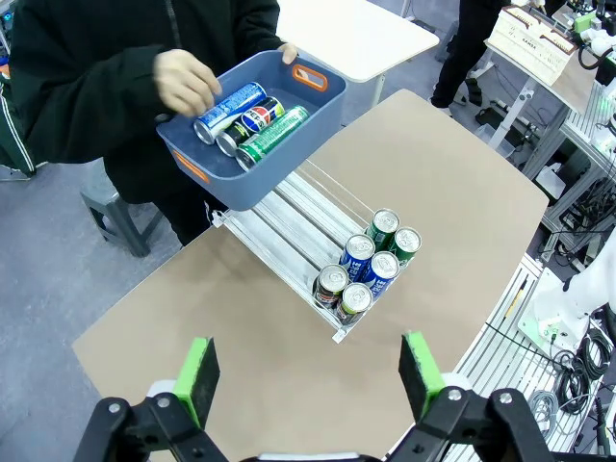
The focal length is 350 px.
Measured from the camera, the green can at (271,134) is 0.526 meters away.
Measured from the camera, point (40,333) is 1.360 meters away.
Measured from the camera, the black pepsi can at (251,123) is 0.523 meters away.
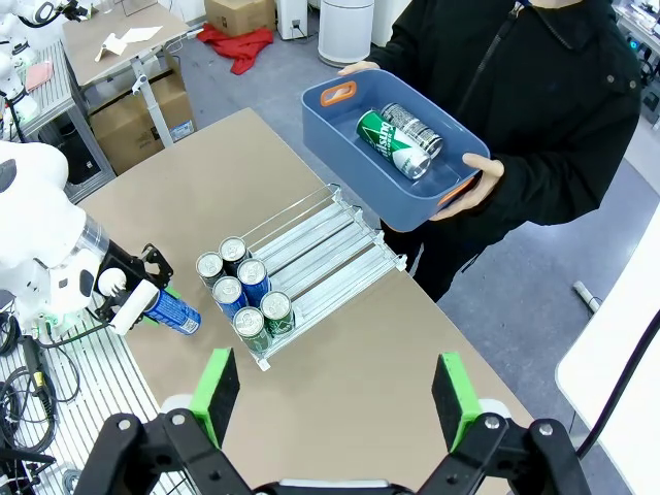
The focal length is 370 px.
Measured from the camera, the tub at (413,211) is 0.514 meters away.
Measured from the camera, point (504,192) is 0.531 meters away.
Measured from the camera, the dispenser at (330,242) is 0.833 meters away.
